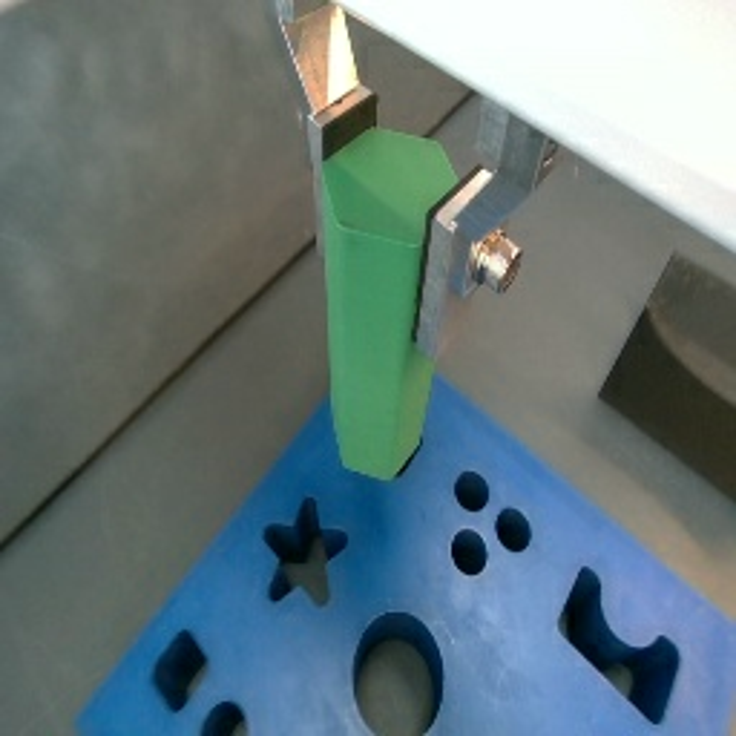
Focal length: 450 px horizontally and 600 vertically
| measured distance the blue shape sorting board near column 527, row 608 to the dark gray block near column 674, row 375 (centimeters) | 15.7 |
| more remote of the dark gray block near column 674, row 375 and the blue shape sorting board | dark gray block |
